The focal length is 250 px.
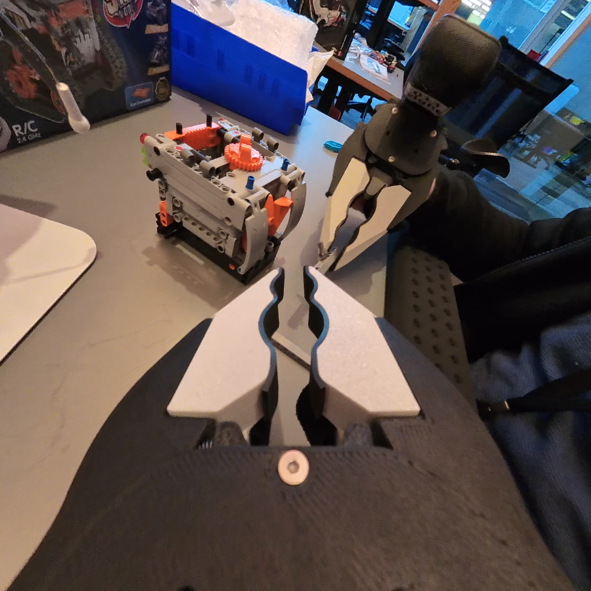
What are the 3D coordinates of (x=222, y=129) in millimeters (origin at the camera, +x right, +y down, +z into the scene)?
(-64, -144, 215)

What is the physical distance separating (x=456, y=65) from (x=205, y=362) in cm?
21.3

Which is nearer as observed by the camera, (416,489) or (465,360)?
(416,489)

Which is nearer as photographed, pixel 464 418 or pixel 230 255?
pixel 464 418

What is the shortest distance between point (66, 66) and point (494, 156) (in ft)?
2.360

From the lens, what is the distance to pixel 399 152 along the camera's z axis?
0.228m

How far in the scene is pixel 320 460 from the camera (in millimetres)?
50

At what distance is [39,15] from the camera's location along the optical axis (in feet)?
0.698

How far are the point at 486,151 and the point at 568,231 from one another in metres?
0.382

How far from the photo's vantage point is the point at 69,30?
0.775ft

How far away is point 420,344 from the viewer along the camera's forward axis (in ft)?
0.838

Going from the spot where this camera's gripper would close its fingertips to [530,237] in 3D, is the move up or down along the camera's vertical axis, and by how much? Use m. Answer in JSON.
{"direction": "up", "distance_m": 0.062}

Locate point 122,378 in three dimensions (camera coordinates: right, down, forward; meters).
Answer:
(-0.119, 0.057, 0.170)

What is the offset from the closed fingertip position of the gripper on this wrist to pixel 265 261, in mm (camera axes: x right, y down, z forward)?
(-30, -20, 101)

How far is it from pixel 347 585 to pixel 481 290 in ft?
1.185

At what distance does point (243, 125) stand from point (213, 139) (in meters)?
0.275

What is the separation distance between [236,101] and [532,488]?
61.4cm

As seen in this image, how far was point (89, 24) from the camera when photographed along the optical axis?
0.248m

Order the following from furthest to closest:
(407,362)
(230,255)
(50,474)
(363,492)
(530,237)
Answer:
(530,237)
(230,255)
(50,474)
(407,362)
(363,492)

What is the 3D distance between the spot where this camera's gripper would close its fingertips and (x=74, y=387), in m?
0.160

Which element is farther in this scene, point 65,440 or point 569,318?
point 569,318

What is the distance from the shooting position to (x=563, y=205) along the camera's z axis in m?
3.303

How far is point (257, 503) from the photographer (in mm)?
44

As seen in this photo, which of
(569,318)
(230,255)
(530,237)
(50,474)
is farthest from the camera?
(530,237)

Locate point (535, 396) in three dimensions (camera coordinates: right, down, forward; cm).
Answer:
(20.3, 8.5, 21.0)

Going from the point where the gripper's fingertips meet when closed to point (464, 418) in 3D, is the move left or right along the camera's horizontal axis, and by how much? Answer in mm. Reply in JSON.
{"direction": "right", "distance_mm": 42}

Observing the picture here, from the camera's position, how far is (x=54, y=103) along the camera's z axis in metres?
0.256
